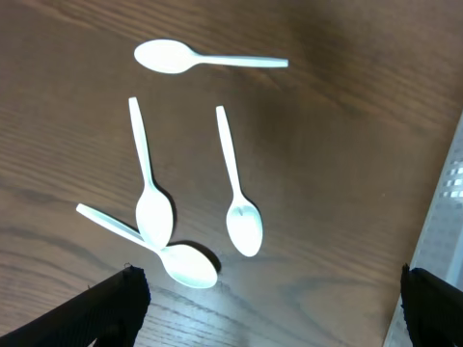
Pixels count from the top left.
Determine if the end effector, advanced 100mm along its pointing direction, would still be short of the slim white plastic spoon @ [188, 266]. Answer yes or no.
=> yes
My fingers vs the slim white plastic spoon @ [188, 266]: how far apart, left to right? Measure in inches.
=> left by 3.5in
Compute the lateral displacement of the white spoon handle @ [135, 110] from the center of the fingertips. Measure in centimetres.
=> left by 15.2cm
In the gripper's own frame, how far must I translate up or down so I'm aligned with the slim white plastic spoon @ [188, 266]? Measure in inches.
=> down by 6.4in
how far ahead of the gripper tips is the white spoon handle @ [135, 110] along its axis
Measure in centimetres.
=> 27.1cm
